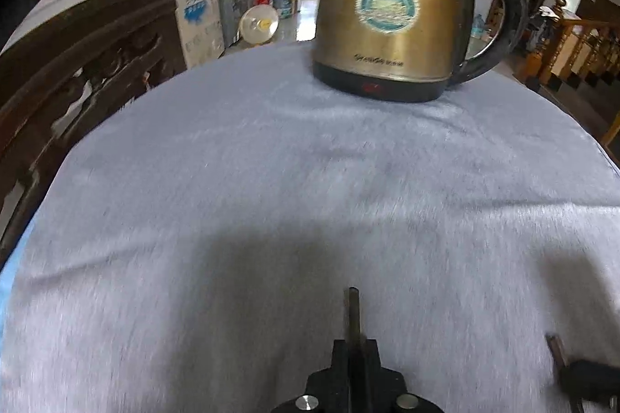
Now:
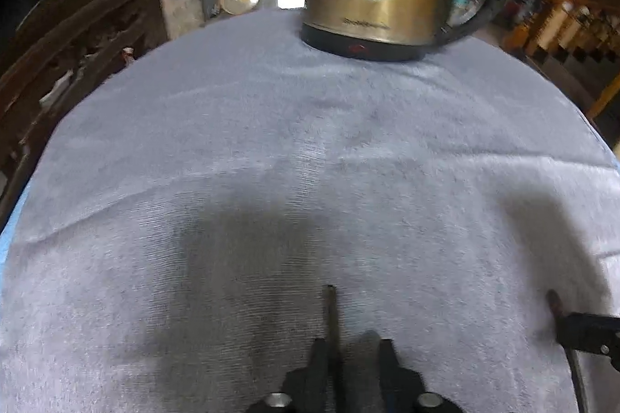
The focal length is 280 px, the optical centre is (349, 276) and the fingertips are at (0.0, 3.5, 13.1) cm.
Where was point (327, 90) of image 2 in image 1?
[339, 136]
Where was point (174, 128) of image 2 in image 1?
[179, 174]
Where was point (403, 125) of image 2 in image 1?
[418, 176]
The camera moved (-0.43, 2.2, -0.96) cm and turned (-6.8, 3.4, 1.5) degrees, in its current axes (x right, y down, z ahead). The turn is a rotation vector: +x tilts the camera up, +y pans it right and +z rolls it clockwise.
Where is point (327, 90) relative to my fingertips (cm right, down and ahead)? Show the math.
In image 1: (339, 136)
Lens distortion: too large to triangulate
Estimated depth ≈ 19.5 cm
Right of the camera ≈ -1.8 cm
Down from the camera ≈ -15.6 cm
From the fingertips = (right, down, depth) - fingertips = (-1.8, -15.6, 19.5) - (0.0, 3.5, 13.1) = (-1.8, -19.1, 6.4) cm
Would the fingertips close on that exact spot? no
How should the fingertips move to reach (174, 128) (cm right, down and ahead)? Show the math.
In image 1: (179, 174)
Lens distortion: too large to triangulate
Estimated depth ≈ 16.3 cm
Right of the camera ≈ -13.6 cm
Down from the camera ≈ -11.5 cm
From the fingertips = (right, down, depth) - fingertips = (-13.6, -11.5, 16.3) - (0.0, 3.5, 13.1) = (-13.6, -15.0, 3.2) cm
Would the fingertips close on that exact spot? no
